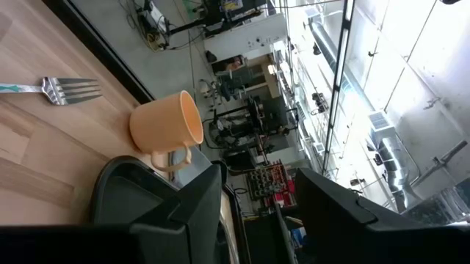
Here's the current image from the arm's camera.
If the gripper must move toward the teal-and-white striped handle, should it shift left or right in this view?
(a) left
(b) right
a
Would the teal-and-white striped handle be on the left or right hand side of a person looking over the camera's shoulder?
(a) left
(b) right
a
